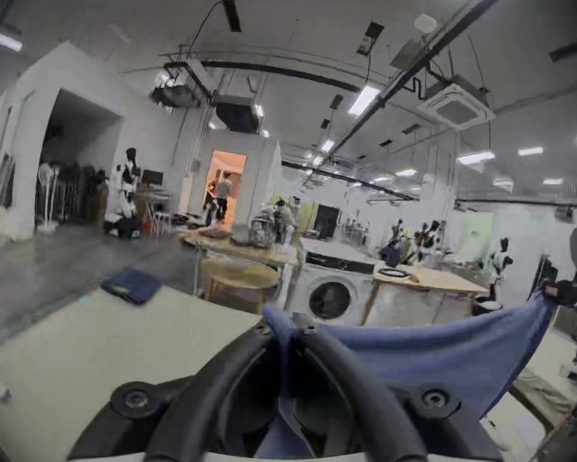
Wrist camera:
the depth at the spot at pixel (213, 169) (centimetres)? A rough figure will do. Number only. 623
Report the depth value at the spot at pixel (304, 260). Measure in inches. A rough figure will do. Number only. 61
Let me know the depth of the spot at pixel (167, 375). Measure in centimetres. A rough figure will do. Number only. 47
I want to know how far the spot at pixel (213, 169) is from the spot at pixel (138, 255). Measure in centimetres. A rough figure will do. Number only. 442
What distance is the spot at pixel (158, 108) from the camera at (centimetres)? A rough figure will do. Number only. 426
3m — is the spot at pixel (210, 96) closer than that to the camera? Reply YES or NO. NO.
